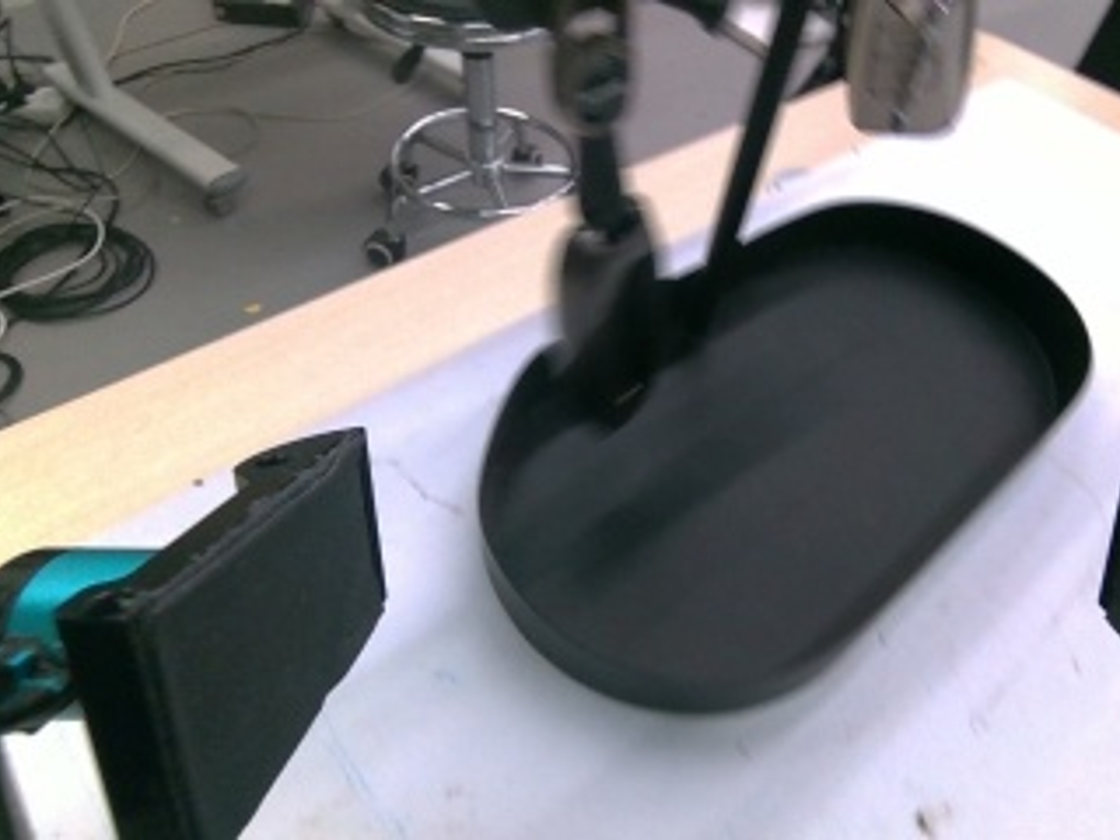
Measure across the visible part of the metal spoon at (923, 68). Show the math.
Physical size ≈ 3.9 cm
Opposite edges: (848, 68), (971, 68)
Size in the image = 971 − 848 = 123 px
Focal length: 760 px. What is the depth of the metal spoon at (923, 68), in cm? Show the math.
Distance = focal length × physical size ÷ size in the image = 760 × 3.9 ÷ 123 = 24.1 cm
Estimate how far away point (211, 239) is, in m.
1.284
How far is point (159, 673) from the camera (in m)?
0.053
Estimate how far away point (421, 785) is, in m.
0.219
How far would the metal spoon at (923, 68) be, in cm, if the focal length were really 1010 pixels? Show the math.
Distance = focal length × physical size ÷ size in the image = 1010 × 3.9 ÷ 123 = 32.0 cm
